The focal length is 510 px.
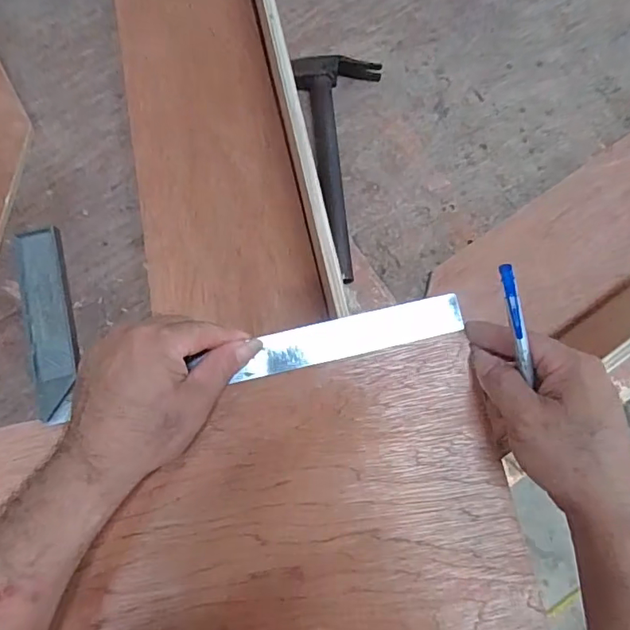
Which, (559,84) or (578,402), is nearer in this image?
(578,402)

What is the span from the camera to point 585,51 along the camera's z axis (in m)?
0.658

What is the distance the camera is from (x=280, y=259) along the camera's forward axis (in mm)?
590

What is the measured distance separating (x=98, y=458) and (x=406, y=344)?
8.39 inches

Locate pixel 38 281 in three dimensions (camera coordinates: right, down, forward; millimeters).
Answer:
(-196, -23, 360)

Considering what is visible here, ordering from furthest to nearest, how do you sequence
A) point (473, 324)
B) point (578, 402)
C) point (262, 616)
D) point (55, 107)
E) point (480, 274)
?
point (55, 107) → point (480, 274) → point (473, 324) → point (262, 616) → point (578, 402)

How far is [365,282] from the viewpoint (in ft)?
1.997

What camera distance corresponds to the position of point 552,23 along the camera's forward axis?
67.0cm

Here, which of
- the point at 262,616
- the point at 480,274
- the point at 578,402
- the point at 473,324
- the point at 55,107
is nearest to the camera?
the point at 578,402

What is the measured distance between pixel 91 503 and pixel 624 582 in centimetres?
28.8

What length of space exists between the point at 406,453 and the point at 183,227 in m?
0.385

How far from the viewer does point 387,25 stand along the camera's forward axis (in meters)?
0.678

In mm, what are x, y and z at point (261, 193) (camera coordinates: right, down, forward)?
(-65, -146, 610)

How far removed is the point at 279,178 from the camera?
24.12 inches

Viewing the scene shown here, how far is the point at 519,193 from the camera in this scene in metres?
0.625

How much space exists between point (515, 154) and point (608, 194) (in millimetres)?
119

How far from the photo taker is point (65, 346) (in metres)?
0.353

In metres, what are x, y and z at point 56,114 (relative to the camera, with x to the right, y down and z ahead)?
(-0.336, -0.259, 0.657)

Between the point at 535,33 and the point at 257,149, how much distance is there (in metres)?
0.401

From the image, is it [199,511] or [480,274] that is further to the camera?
[480,274]

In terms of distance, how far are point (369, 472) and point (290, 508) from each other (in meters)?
0.058

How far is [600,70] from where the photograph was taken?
0.653 meters

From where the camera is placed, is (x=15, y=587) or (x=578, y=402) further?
(x=578, y=402)
